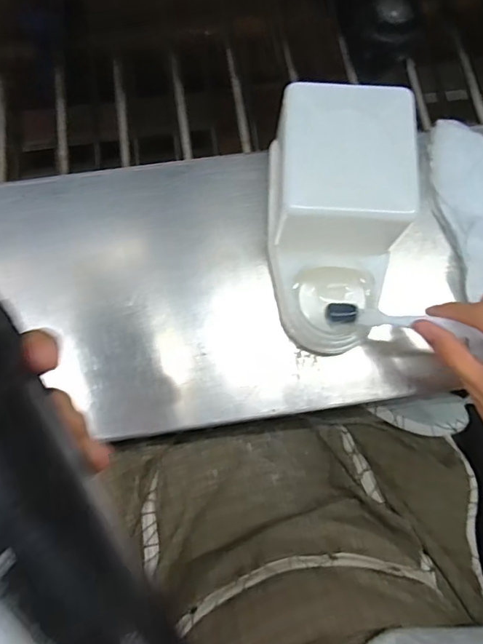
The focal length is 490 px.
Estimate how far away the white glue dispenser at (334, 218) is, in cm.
39.2
